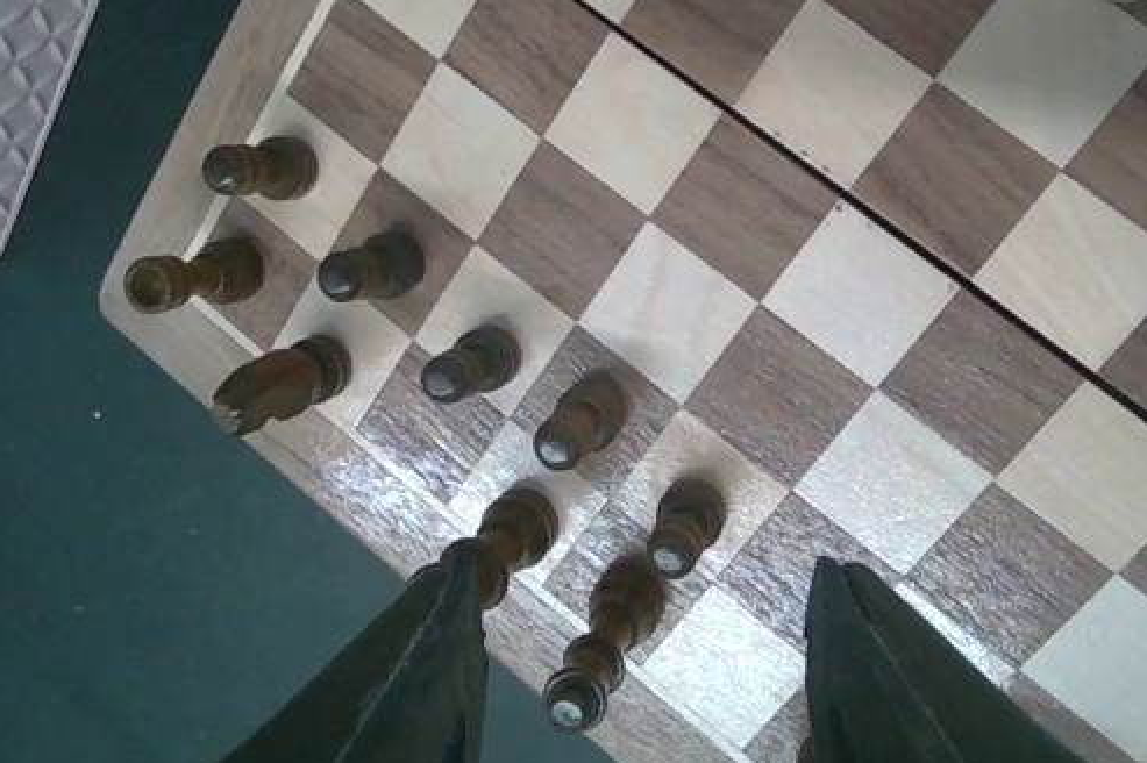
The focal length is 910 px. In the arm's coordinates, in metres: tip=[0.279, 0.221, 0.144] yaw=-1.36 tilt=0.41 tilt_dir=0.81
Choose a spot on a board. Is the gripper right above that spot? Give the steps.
Board: pixel (878, 422)
Spot straight below the gripper: (759, 388)
Gap right in the picture ≈ 0.026 m
Gap up in the picture ≈ -0.006 m
Picture right, in the arm's axes = (cos(yaw), sin(yaw)) = (cos(-1.36), sin(-1.36)) = (0.209, -0.978)
Picture up, in the arm's axes = (-sin(yaw), cos(yaw)) = (0.978, 0.209)
Move = gap right × picture right + gap up × picture up = 0.026 × (0.209, -0.978) + (-0.006) × (0.978, 0.209) = (0.000, -0.027) m
New position = tip + move = (0.279, 0.221) + (0.000, -0.027) = (0.279, 0.194) m
Distance to move = √(0.000² + (-0.027)²) = 0.027 m
Lined up (within 0.02 m)? 0.027 ≥ 0.02, so no
